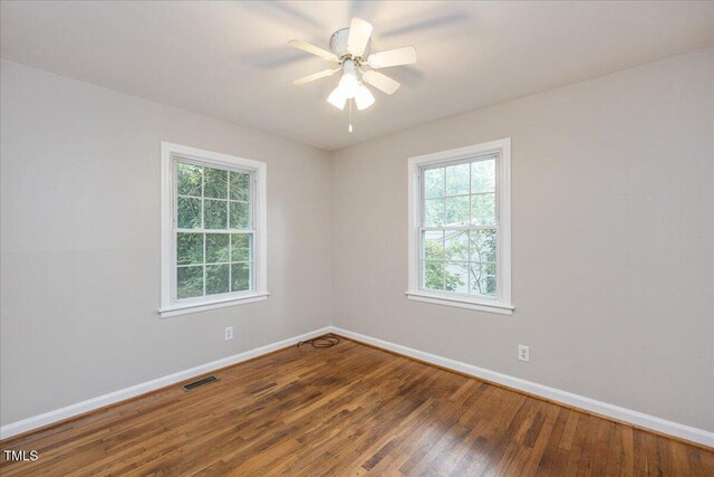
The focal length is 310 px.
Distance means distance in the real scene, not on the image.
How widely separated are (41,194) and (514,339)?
3.88m

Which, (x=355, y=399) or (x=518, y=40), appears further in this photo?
(x=355, y=399)

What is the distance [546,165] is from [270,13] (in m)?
2.32

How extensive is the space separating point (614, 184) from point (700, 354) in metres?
1.23

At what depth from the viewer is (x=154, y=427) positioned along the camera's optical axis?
2.21 metres

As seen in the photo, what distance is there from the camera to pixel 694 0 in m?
1.62

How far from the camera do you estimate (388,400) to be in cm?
258

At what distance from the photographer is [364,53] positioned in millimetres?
1938

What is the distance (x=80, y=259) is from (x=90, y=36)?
1.56 metres

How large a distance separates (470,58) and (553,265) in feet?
5.69

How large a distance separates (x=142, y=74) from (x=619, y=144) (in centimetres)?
356

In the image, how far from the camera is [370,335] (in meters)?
3.85

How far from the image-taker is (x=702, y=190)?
2018 millimetres

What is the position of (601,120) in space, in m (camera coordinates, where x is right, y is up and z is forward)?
(1.85, 0.89, 2.36)

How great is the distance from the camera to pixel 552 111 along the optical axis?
2566 millimetres

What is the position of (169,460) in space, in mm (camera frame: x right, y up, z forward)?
(-1135, -1340, 1886)

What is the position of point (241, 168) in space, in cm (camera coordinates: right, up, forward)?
(-126, 77, 342)

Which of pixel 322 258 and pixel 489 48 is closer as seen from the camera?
pixel 489 48

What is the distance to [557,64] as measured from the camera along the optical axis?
2.21 metres

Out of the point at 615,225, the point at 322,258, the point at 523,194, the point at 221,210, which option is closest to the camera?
the point at 615,225

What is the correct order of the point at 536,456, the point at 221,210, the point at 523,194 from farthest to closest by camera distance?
the point at 221,210 → the point at 523,194 → the point at 536,456

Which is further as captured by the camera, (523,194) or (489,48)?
(523,194)

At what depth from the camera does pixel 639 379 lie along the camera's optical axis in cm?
221
